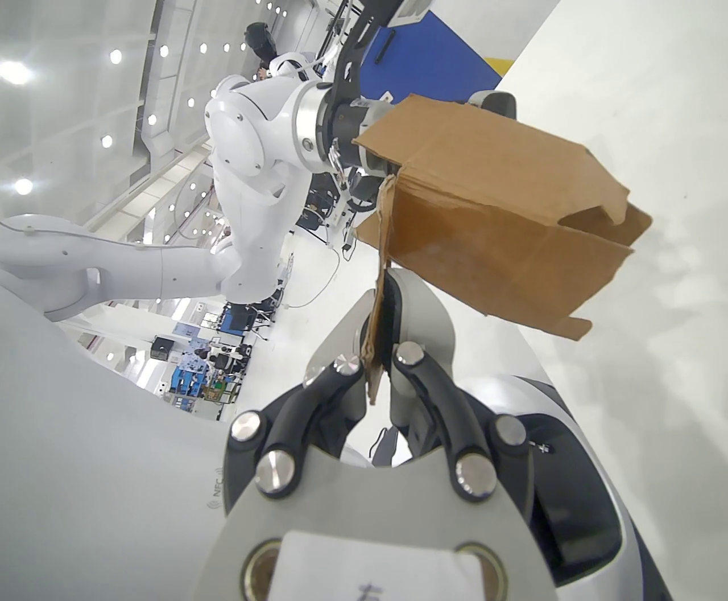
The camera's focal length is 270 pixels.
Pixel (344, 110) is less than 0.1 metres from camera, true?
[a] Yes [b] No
[b]
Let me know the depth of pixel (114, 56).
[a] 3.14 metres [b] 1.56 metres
[a]
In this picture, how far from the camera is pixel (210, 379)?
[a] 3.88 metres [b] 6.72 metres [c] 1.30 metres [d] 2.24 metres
[a]
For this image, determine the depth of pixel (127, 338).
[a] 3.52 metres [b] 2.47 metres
[a]
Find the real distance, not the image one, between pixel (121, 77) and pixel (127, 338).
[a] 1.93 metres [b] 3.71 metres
[b]
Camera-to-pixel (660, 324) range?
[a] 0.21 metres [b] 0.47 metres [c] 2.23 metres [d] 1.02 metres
[a]
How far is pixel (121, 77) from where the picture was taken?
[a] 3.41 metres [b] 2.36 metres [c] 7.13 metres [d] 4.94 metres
[a]
